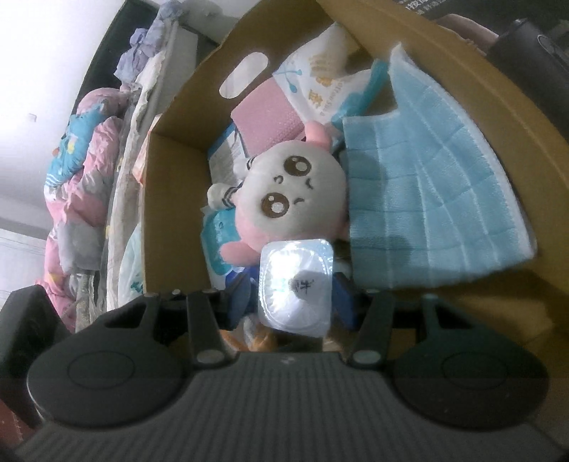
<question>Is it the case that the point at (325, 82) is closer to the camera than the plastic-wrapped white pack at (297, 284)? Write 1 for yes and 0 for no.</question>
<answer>0</answer>
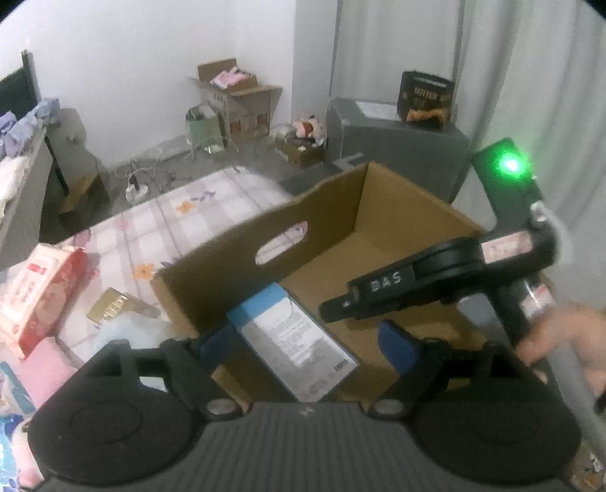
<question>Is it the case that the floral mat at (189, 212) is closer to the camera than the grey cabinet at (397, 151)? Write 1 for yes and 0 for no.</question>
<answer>1</answer>
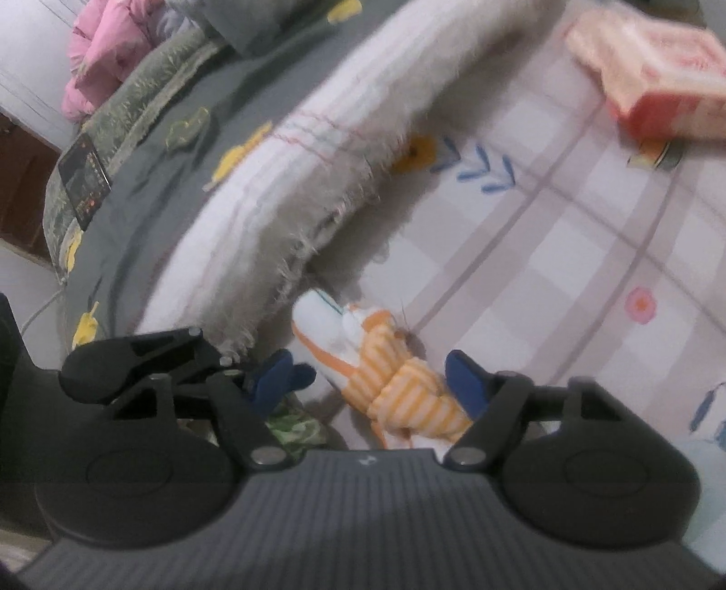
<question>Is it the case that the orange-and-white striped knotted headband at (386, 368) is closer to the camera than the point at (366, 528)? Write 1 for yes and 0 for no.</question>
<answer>0</answer>
